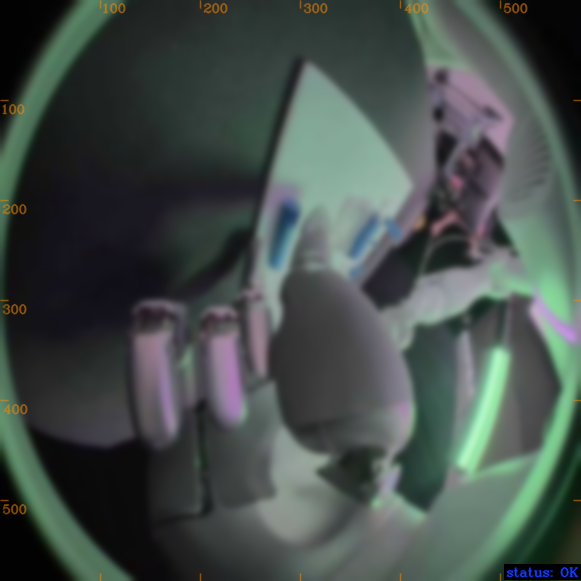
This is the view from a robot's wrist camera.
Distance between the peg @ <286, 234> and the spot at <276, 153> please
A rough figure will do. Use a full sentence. In the real scene, the peg @ <286, 234> and the spot at <276, 153> are separated by 47 mm, point to point.
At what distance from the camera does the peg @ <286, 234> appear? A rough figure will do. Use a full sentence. Measured from the camera, the peg @ <286, 234> is 118 mm away.
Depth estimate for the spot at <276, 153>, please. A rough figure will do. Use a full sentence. The spot at <276, 153> has a depth from the camera of 83 mm.
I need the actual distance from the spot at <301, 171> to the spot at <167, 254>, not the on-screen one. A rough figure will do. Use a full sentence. The distance of the spot at <301, 171> from the spot at <167, 254> is about 99 mm.
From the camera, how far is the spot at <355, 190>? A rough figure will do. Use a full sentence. Along the camera's viewing axis, the spot at <355, 190> is 160 mm out.
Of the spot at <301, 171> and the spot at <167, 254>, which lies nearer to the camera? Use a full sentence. For the spot at <301, 171> versus the spot at <167, 254>, closer to the camera is the spot at <167, 254>.
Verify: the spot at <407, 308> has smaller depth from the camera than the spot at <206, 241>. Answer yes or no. no
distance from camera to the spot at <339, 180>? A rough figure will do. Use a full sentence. The picture puts the spot at <339, 180> at a depth of 135 mm.
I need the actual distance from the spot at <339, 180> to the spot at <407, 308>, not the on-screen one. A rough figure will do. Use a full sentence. The distance from the spot at <339, 180> to the spot at <407, 308> is 398 mm.
